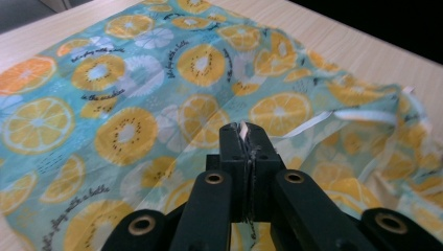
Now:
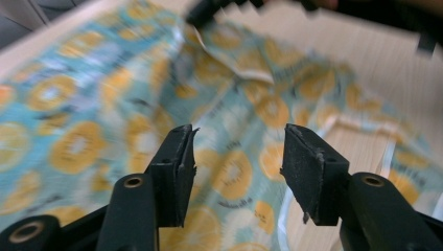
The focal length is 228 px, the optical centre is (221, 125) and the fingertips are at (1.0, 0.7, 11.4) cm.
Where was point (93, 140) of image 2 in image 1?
[142, 129]
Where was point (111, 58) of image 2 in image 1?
[164, 43]
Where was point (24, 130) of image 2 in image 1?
[68, 108]
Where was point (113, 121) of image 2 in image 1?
[164, 111]
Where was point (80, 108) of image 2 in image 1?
[130, 92]
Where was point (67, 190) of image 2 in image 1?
[115, 183]
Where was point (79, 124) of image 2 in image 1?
[128, 110]
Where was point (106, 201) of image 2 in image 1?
[156, 198]
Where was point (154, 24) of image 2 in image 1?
[205, 17]
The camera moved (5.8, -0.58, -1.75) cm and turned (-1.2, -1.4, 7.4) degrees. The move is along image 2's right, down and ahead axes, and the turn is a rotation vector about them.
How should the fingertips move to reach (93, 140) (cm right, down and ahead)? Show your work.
Match in image 1: (142, 129)
Lens distortion: small
Without the rotation = (142, 129) rotated by (1.2, 1.4, -7.4) degrees = (149, 134)
Disparity in x = 149 - 93 = 56 px
Pixels from centre = 149 - 221 = -72 px
Depth = (focal length * move right - pixels from centre * move ahead) / disparity = (228 * 5.8 - (-72) * (-1.75)) / 56 = (1322.4 - 126) / 56 = 1196.4 / 56 = 21.4 cm
Right of the camera = (x - centre x) * depth / focal length = (93 - 221) * 21.4 / 228 = -12.0 cm
Down from the camera = (y - centre y) * depth / focal length = (140 - 125) * 21.4 / 228 = 1.4 cm
From the fingertips = (right, down, depth) - fingertips = (-12.0, 1.4, 21.4) - (1.0, 0.7, 11.4) = (-13.0, 0.7, 10.0) cm
Would closing now pinch that exact spot? no
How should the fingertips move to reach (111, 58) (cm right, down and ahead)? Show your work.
Match in image 1: (164, 43)
Lens distortion: small
Without the rotation = (164, 43) rotated by (1.2, 1.4, -7.4) degrees = (159, 46)
Disparity in x = 159 - 111 = 48 px
Pixels from centre = 159 - 221 = -62 px
Depth = (focal length * move right - pixels from centre * move ahead) / disparity = (228 * 5.8 - (-62) * (-1.75)) / 48 = (1322.4 - 108.5) / 48 = 1213.9 / 48 = 25.3 cm
Right of the camera ~ -12.3 cm
Down from the camera ~ -7.6 cm
From the fingertips = (right, down, depth) - fingertips = (-12.3, -7.6, 25.3) - (1.0, 0.7, 11.4) = (-13.3, -8.3, 13.9) cm
Would closing now pinch that exact spot? no
